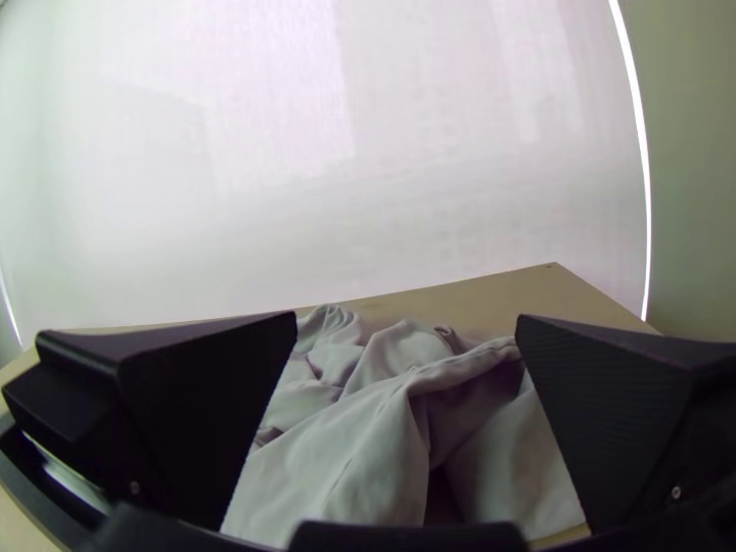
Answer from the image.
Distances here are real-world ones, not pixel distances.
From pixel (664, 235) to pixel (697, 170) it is 195 mm.
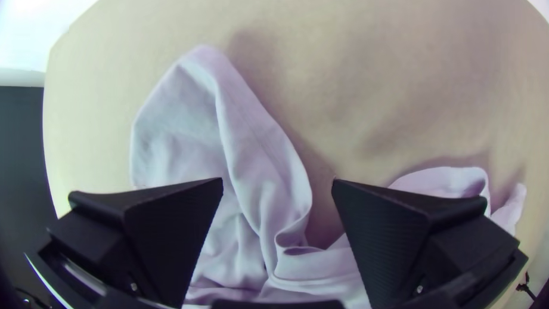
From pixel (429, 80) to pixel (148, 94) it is 236 mm.
